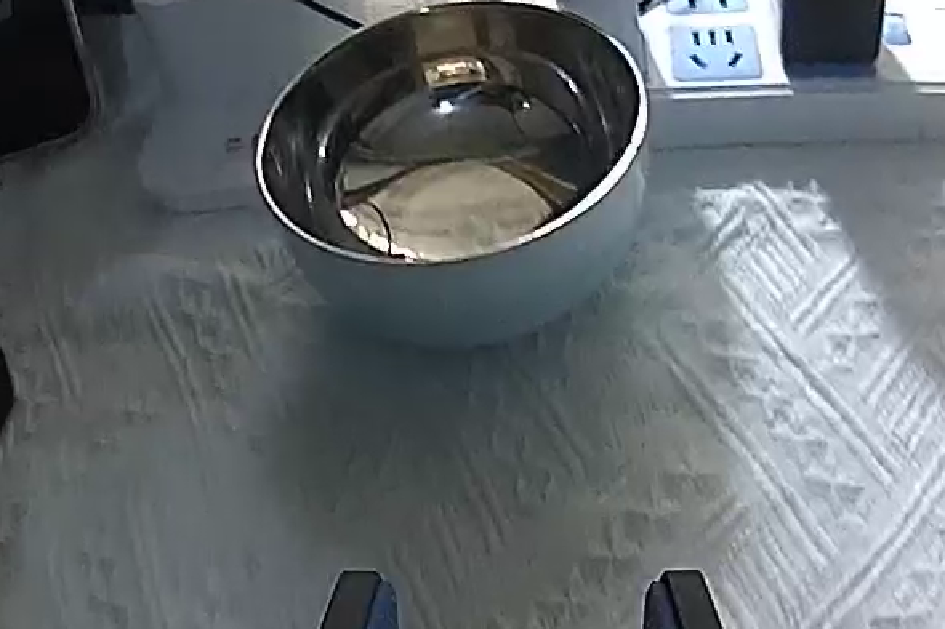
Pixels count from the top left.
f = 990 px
width of the steel bowl at 455,170 (inches)? 4.5
At what distance from the camera does the steel bowl at 455,170 appear (inches)? 12.6
